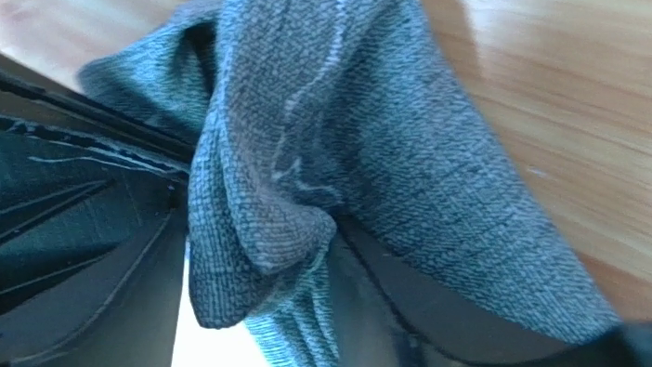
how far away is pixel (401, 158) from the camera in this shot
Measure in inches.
5.1 in.

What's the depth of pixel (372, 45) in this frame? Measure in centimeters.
12.7 cm.

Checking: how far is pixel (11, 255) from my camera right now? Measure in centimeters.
13.2 cm.

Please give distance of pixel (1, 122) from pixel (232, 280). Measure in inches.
2.2 in.

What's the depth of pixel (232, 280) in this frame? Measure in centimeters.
11.8 cm.

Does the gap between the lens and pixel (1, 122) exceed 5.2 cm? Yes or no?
Yes.

